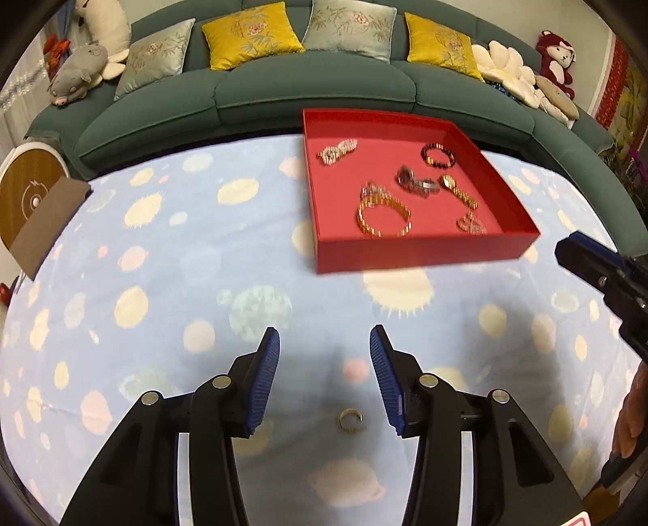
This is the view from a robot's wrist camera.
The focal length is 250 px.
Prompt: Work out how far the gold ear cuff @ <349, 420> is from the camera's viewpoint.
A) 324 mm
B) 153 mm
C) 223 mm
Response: B

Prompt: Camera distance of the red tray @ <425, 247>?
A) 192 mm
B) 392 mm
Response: A

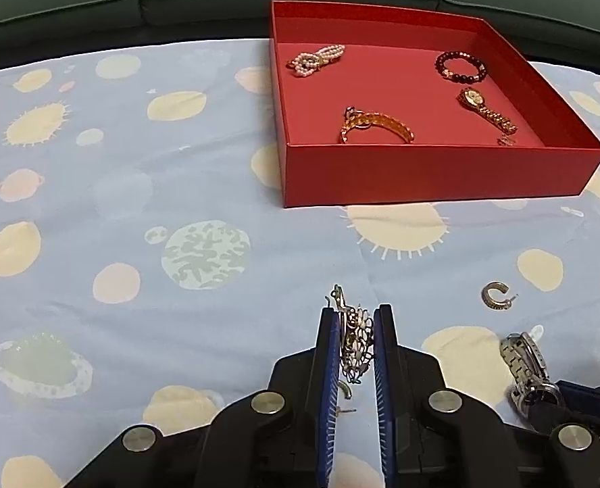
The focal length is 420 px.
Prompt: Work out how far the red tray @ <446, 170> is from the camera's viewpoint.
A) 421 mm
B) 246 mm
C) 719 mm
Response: B

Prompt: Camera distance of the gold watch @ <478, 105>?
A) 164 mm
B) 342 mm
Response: B

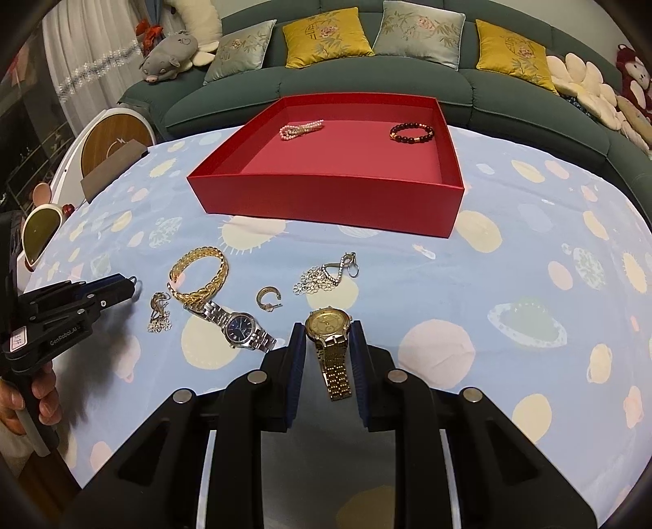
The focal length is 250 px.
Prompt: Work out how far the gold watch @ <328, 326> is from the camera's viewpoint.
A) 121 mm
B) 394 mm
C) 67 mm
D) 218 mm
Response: A

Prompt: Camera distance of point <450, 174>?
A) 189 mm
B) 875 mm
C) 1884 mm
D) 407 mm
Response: A

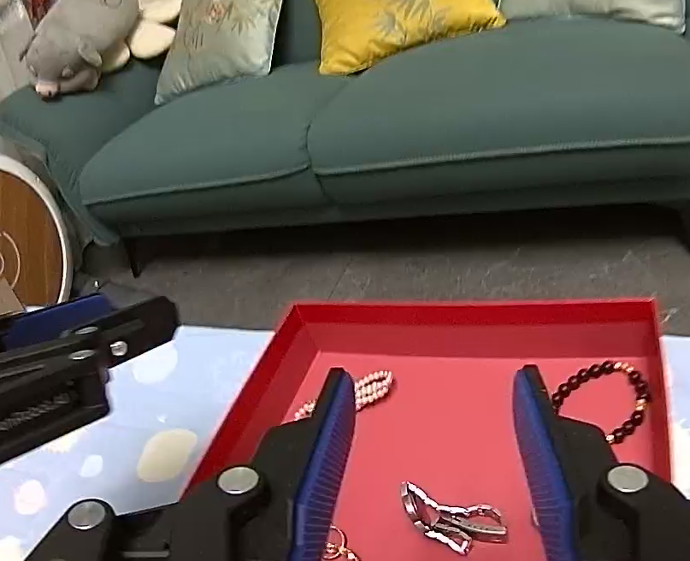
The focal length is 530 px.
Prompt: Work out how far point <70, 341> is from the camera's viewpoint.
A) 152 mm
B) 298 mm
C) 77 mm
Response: A

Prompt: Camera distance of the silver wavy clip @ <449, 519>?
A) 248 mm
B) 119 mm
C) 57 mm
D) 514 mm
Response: A

